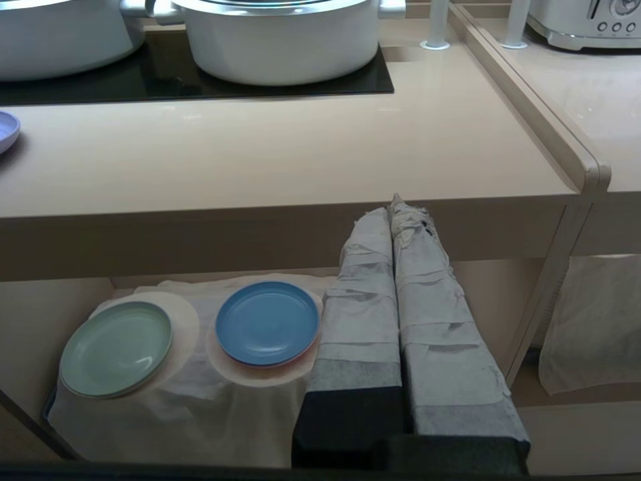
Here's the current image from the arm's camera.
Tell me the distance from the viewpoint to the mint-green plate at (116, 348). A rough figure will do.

0.81 metres

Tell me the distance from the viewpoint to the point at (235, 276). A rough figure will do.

0.97 metres

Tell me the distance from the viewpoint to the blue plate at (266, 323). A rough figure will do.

0.82 metres

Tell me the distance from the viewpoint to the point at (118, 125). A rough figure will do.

0.59 metres

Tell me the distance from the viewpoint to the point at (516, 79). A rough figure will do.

0.58 metres

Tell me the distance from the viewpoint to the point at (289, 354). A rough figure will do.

0.76 metres

